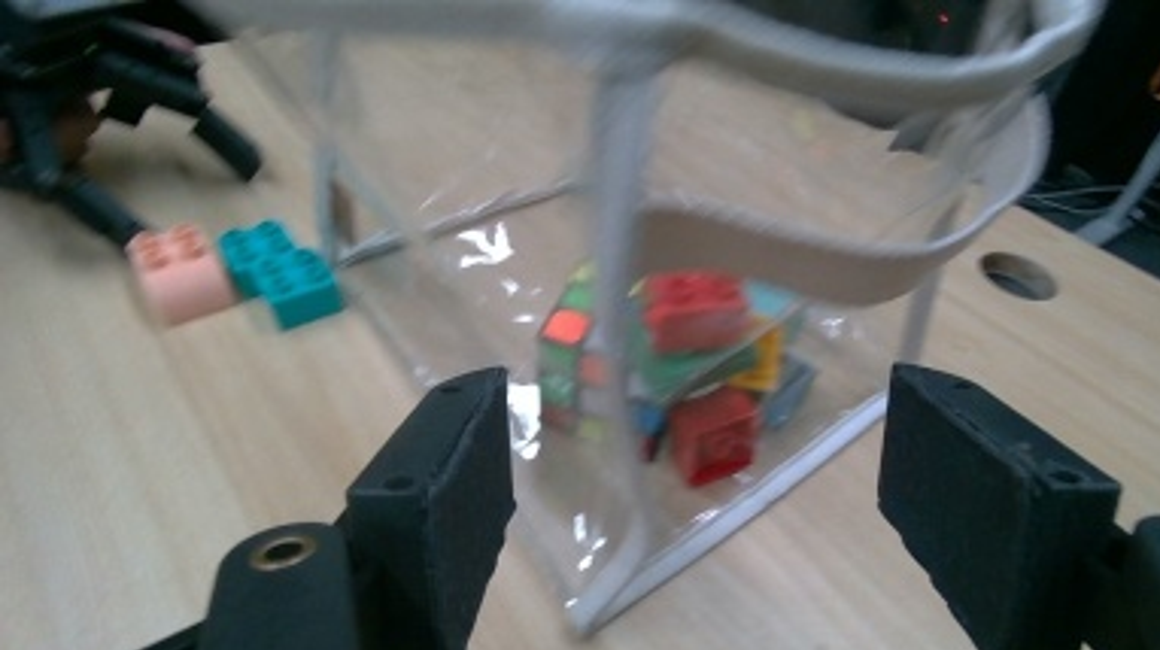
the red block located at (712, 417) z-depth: 0.267 meters
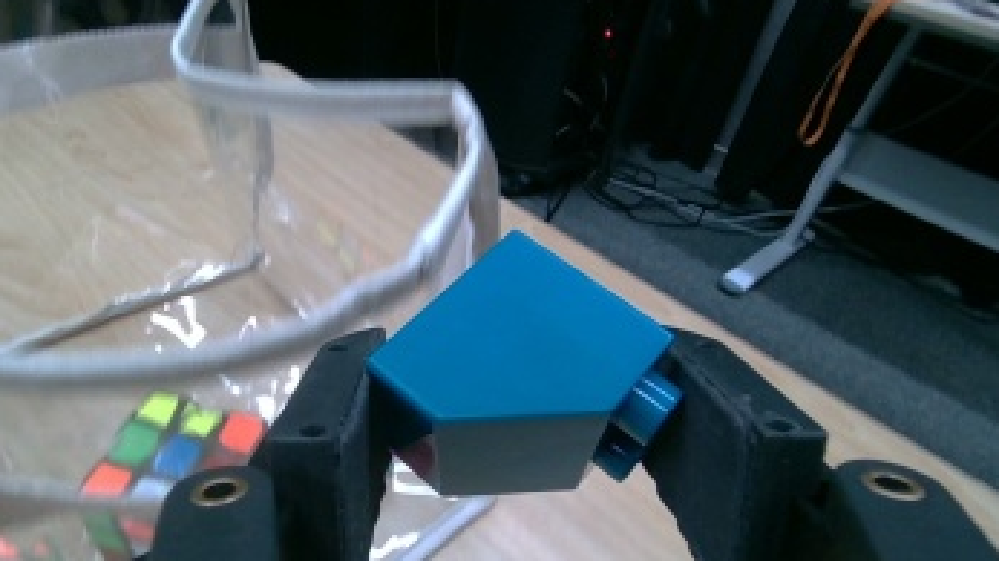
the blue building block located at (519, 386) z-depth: 0.083 meters
